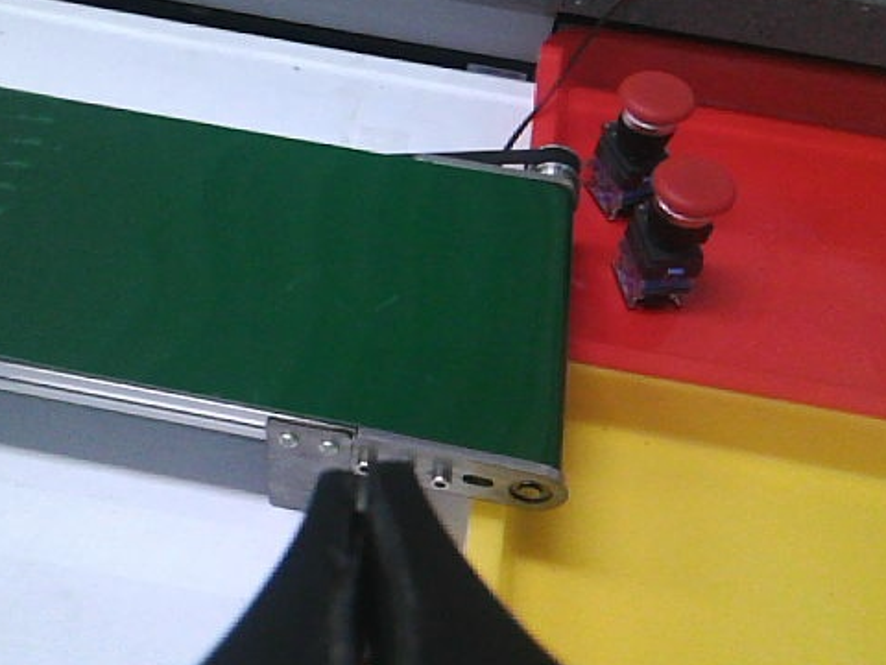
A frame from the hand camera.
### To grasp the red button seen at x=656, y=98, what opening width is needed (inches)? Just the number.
1.4

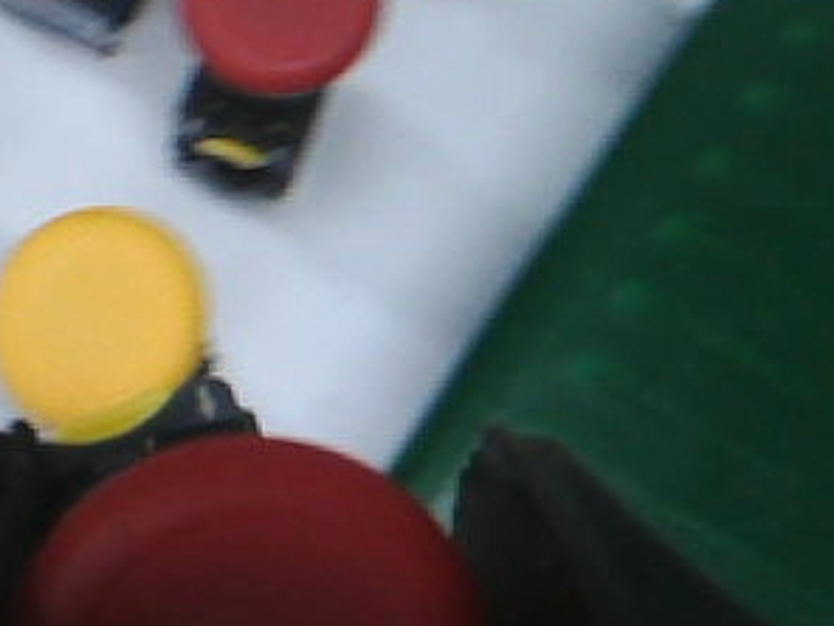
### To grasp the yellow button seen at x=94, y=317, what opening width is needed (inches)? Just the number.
1.5

